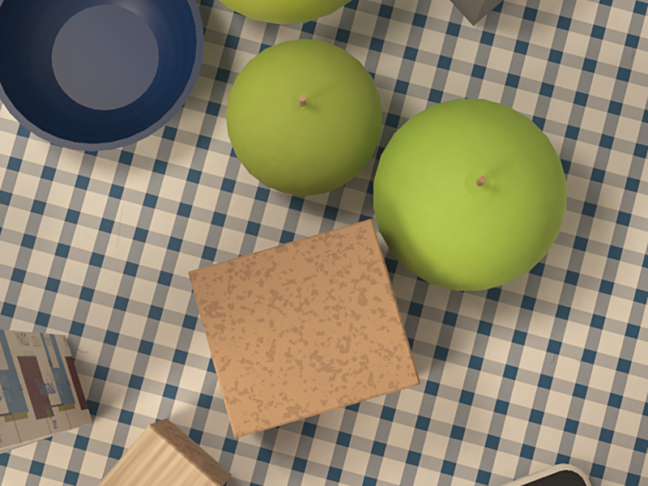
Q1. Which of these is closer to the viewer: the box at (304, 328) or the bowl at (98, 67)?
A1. box

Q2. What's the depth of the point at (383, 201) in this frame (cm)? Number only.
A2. 49.8

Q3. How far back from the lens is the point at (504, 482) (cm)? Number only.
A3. 53.8

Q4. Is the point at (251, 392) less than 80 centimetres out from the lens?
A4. yes

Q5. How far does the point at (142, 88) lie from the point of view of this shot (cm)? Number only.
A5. 55.0

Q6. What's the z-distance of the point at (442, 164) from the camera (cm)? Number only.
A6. 48.1

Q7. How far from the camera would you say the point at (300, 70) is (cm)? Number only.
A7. 49.7

